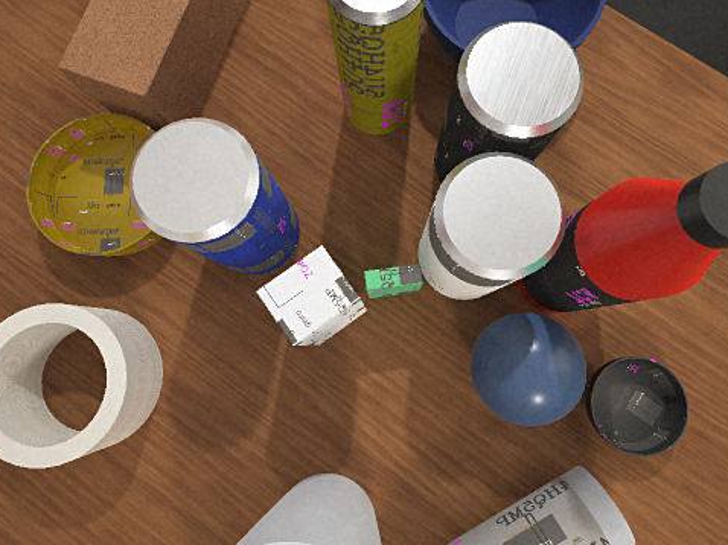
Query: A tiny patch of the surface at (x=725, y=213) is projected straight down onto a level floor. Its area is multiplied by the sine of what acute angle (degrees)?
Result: 90
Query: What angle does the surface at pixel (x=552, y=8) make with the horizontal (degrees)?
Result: 41
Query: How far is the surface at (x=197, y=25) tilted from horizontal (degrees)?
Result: 90
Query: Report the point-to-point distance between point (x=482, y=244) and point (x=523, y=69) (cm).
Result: 10
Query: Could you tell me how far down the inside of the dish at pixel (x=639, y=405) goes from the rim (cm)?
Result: 2
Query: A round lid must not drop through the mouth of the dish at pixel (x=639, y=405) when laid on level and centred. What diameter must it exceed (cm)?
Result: 6
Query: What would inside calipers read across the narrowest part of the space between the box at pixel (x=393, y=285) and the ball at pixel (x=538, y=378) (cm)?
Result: 5
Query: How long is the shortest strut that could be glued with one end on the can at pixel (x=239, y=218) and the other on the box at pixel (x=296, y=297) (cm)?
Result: 3
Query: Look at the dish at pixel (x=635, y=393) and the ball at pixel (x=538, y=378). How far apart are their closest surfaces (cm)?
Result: 2
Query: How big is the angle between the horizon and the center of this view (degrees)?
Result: 81
